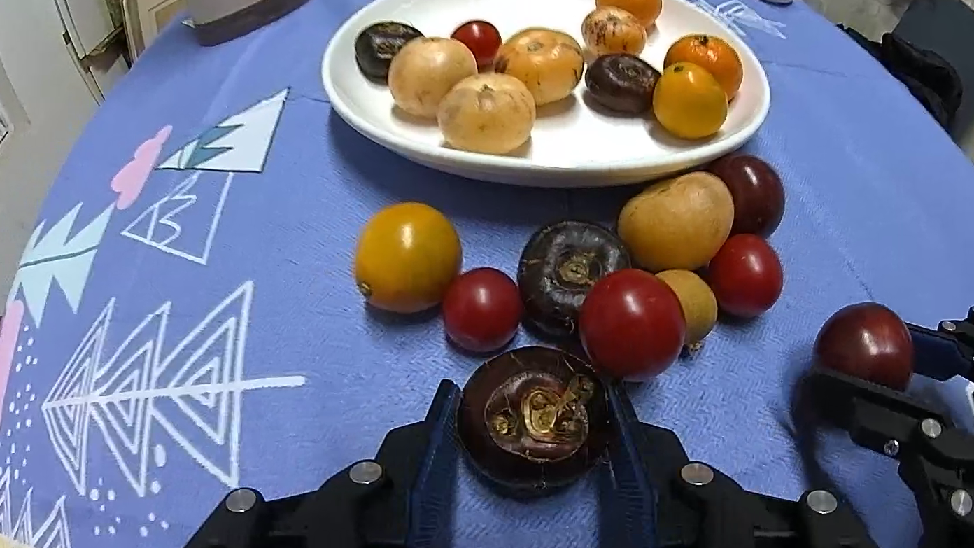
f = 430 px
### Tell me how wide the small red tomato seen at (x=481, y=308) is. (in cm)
Somewhere near 3 cm.

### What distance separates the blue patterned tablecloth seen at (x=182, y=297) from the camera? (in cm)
15 cm.

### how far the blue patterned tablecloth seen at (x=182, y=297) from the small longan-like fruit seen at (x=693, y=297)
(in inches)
I get 9 in.

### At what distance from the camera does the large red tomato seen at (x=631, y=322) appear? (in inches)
4 in or so.

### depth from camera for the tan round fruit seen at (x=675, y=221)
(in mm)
140 mm, roughly.

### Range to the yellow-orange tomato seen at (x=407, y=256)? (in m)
0.13 m.

